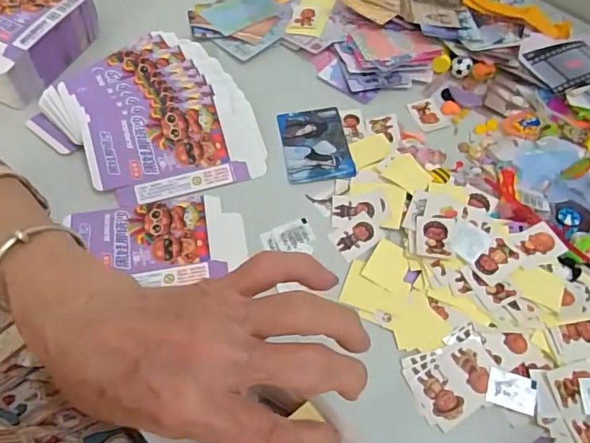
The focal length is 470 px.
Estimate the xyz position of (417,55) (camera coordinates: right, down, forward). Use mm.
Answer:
(127, -172, 485)

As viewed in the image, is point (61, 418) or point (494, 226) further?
point (494, 226)

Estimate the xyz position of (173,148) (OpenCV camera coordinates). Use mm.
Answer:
(-110, -66, 420)

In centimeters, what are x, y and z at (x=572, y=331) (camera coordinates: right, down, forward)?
(20.6, 8.2, 34.7)

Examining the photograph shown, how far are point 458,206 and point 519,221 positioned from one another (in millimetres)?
52

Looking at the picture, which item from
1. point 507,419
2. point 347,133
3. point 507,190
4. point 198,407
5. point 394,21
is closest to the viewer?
point 198,407

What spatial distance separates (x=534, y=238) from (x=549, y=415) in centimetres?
13.4

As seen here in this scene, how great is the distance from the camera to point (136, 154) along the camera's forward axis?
0.415 m

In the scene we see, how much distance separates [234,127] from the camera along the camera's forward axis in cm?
43.5

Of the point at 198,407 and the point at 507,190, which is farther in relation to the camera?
the point at 507,190

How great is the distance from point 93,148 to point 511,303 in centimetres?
37.3

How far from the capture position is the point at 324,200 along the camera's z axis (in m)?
0.417

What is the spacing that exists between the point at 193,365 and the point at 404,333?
210 millimetres

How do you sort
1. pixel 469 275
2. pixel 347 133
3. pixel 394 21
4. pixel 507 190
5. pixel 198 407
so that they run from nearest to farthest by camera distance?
1. pixel 198 407
2. pixel 469 275
3. pixel 507 190
4. pixel 347 133
5. pixel 394 21

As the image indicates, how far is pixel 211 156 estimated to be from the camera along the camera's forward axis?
1.391 ft

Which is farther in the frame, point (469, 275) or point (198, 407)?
point (469, 275)

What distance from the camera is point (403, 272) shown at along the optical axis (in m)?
0.379

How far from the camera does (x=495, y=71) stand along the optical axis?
489 mm

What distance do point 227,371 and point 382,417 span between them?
0.182 meters

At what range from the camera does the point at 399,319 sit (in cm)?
35.9

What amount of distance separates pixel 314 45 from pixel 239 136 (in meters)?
0.151

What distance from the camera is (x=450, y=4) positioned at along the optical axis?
530mm

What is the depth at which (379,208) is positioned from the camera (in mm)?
405
